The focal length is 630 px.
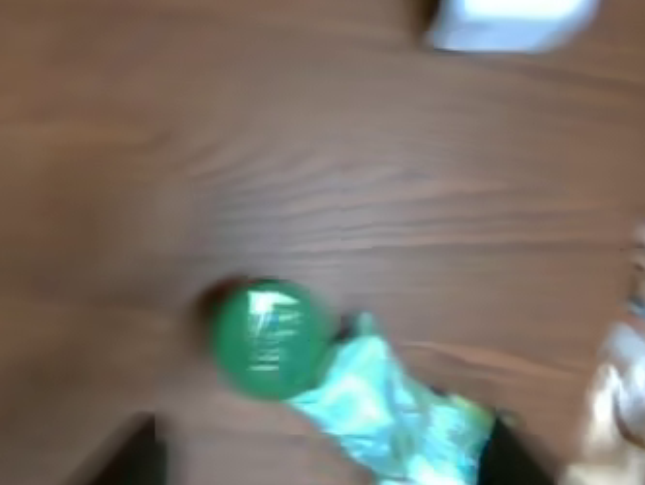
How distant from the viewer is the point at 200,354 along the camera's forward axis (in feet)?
1.375

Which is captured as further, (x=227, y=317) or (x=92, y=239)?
(x=92, y=239)

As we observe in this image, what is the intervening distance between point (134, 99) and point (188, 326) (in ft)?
0.516

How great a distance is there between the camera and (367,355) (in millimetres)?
407

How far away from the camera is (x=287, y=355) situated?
34.5 cm

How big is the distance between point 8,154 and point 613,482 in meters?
0.484

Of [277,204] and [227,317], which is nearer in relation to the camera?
[227,317]

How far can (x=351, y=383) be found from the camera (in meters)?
0.406

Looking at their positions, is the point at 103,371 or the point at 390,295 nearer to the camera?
the point at 103,371

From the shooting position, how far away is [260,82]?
1.426 ft

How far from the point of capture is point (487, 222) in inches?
18.25

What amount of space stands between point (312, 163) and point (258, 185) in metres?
0.041

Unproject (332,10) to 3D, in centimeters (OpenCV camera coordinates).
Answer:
(0.6, -16.6, 44.7)

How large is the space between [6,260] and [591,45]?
44.9cm

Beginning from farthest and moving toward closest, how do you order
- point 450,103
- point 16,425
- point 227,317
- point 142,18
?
point 450,103
point 142,18
point 16,425
point 227,317

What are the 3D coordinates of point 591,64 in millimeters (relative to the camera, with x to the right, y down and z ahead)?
(203, -135, 486)

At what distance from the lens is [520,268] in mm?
467

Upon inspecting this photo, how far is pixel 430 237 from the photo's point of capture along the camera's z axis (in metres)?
0.455

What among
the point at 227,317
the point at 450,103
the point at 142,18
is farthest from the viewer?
the point at 450,103

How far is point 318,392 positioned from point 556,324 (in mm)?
189

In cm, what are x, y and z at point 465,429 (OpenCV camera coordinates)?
(9.0, 11.8, 40.8)

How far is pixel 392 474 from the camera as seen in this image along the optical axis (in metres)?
0.404

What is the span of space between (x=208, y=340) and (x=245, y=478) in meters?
0.095
